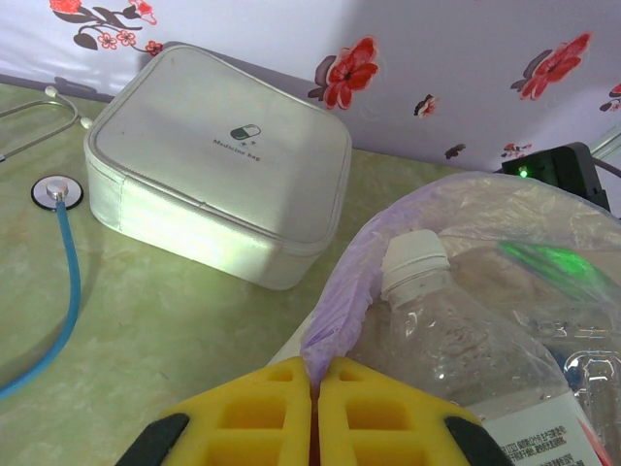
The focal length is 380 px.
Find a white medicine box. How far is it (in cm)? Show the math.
Location: (216, 169)
Edges: (102, 111), (335, 228)
Span in the image = sqrt((335 - 102)**2 + (228 - 111)**2) = 261 px
Real span ~ 25.6 cm
Distance = focal length * real span / span in the image = 380 * 25.6 / 261 = 37.3 cm
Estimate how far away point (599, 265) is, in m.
0.203
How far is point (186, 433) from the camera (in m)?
0.059
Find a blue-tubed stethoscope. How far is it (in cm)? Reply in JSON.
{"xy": [56, 193], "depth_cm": 38.9}
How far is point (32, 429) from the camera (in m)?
0.292
